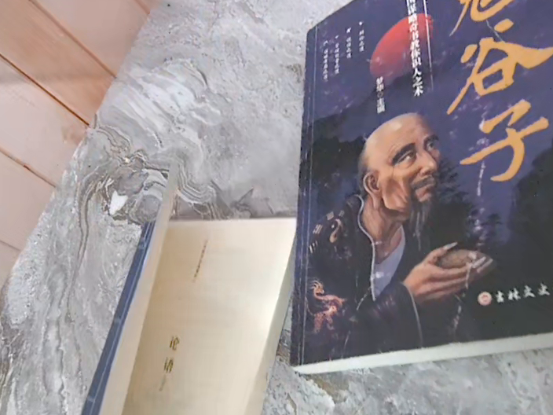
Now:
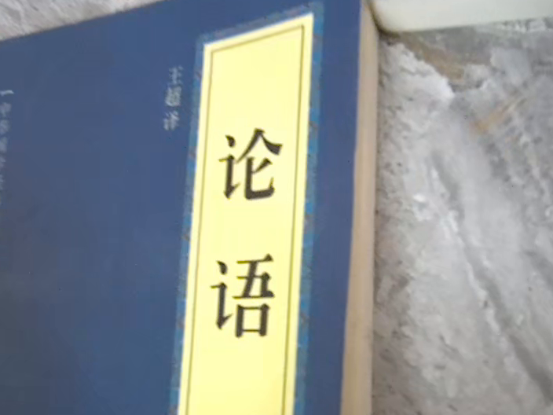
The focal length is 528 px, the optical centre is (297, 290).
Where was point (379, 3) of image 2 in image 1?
[293, 368]
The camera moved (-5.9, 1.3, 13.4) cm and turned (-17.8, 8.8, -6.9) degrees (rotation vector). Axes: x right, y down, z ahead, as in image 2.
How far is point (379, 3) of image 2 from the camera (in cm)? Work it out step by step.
In image 1: (293, 368)
Lens distortion: small, but non-square pixels can throw off triangulation
Estimated depth ≈ 12.0 cm
